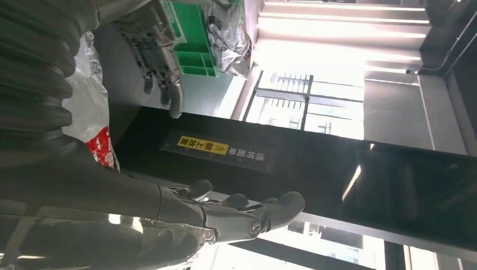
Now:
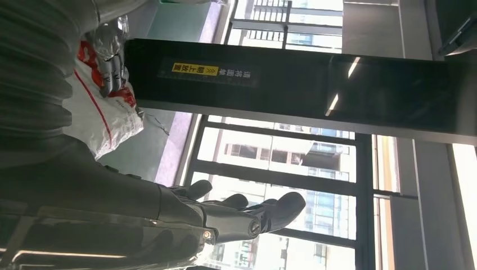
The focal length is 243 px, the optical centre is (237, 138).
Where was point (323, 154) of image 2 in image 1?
[343, 232]
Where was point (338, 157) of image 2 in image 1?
[361, 236]
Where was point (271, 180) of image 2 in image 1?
[285, 257]
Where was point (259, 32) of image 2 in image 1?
[281, 101]
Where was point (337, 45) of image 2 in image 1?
[359, 117]
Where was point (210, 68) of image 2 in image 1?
[220, 145]
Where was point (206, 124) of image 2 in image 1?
hidden
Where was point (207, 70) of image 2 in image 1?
[216, 147]
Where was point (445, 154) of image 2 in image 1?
out of view
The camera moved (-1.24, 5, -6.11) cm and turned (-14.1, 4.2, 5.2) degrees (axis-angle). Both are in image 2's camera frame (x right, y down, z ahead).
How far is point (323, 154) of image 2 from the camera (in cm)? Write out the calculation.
Same point in image 1: (343, 232)
Lens distortion: small
Corrected for the turn = (343, 232) rotated by (14.1, -4.2, -5.2) degrees = (322, 158)
Parallax in y = 158 − 154 = 4 px, too small to triangulate
Depth ≈ 277.3 cm
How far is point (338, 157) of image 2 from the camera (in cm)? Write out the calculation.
Same point in image 1: (361, 236)
Lens distortion: small
Corrected for the turn = (361, 236) rotated by (14.1, -4.2, -5.2) degrees = (338, 160)
Parallax in y = 160 − 157 = 3 px, too small to triangulate
Depth ≈ 272.1 cm
